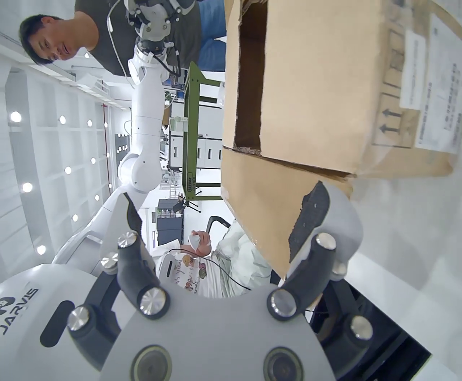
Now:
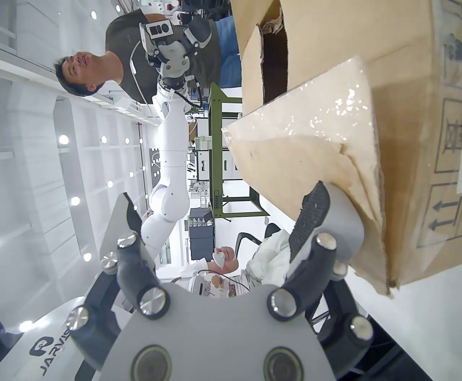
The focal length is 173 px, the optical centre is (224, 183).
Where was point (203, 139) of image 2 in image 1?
[178, 120]
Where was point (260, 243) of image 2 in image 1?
[229, 225]
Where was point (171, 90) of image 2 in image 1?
[150, 54]
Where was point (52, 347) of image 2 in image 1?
[13, 306]
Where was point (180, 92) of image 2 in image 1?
[159, 58]
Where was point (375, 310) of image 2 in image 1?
hidden
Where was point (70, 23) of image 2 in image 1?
out of view
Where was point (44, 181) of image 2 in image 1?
out of view
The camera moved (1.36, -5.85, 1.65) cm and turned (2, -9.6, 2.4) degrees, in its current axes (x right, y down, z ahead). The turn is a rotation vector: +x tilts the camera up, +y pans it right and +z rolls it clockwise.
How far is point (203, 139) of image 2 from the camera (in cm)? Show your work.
Same point in image 1: (178, 120)
Lens distortion: small
Without the rotation = (178, 120) rotated by (-2, 9.6, -2.4) degrees = (206, 130)
Shift in y = 130 - 139 = -9 px, too small to triangulate
Depth by eye ≈ 95.5 cm
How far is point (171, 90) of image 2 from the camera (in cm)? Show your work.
Same point in image 1: (150, 54)
Lens distortion: too large to triangulate
Depth by eye ≈ 41.4 cm
